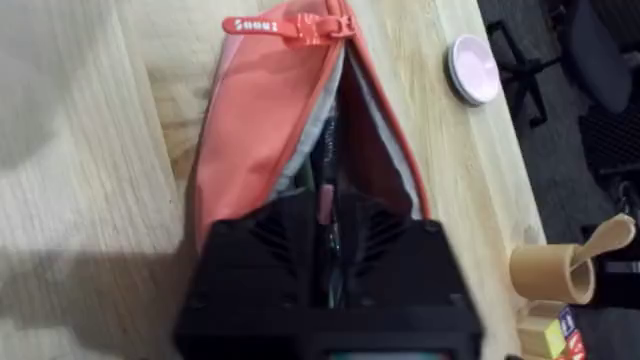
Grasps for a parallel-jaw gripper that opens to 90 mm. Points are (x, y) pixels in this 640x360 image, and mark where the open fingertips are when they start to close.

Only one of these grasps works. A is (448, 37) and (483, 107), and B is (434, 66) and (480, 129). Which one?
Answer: A

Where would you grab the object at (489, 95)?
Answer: [[450, 36], [481, 109]]

